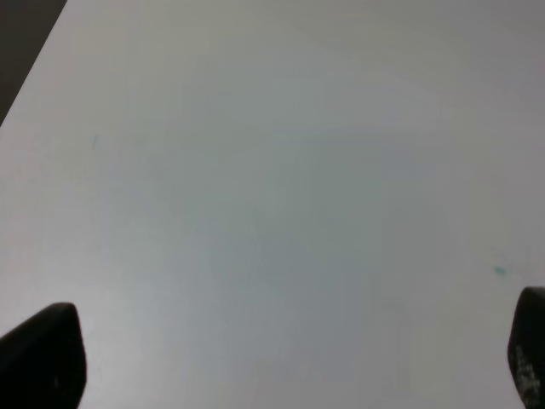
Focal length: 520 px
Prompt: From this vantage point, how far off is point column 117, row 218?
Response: 39.0 centimeters

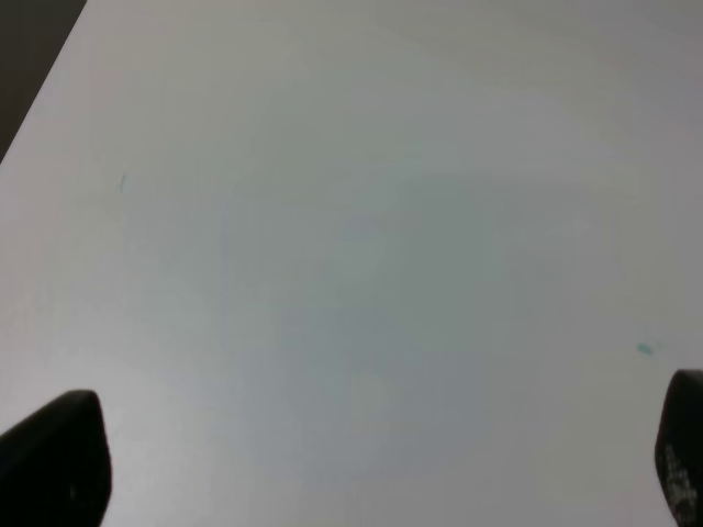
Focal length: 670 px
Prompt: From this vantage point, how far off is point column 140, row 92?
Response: 46.8 centimeters

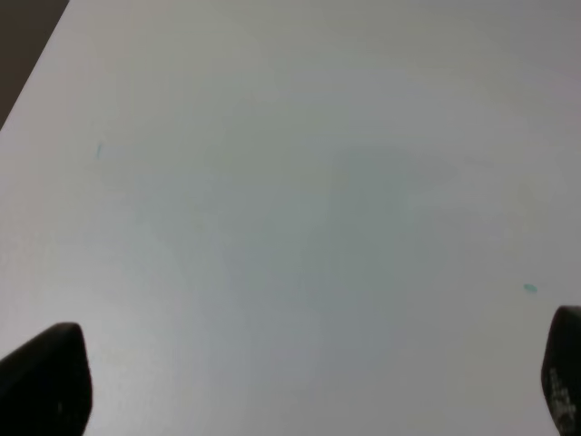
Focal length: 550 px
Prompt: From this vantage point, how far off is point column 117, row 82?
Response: 46.3 centimeters

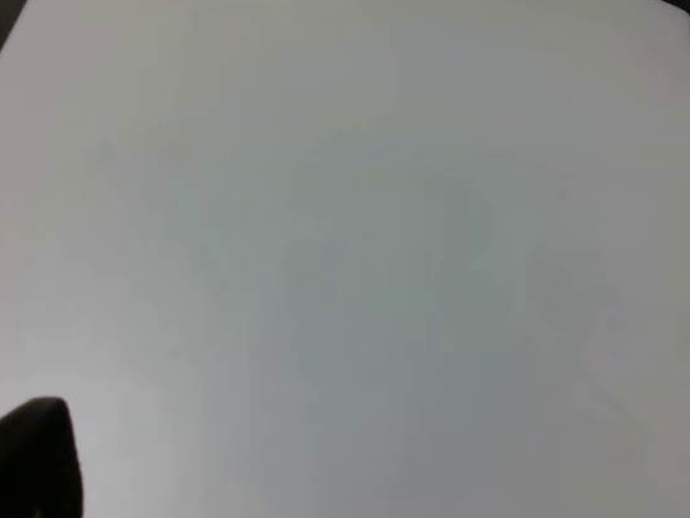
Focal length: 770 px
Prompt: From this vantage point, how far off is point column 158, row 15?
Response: 48.4 centimeters

